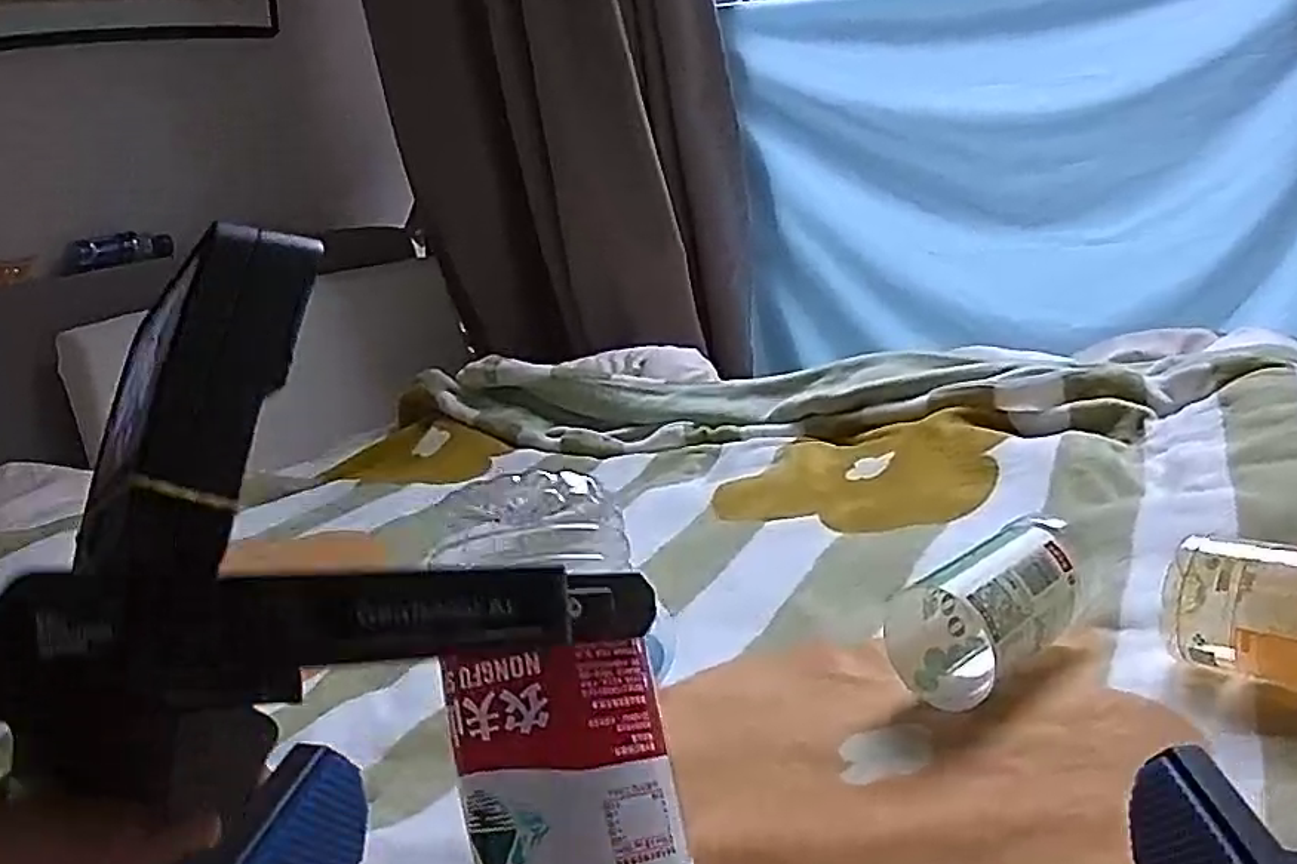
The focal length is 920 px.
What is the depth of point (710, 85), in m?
1.200
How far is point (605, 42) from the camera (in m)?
1.146
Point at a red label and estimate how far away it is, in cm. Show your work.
Location: (580, 704)
Edge pixels: (448, 717), (655, 700)
Size in pixels = √((655 - 448)² + (717 - 700)²) = 208 px
Physical size ≈ 5.7 cm
Distance from the camera = focal length · physical size / size in pixels = 920 · 5.7 / 208 = 25.2 cm
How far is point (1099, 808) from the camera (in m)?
0.295
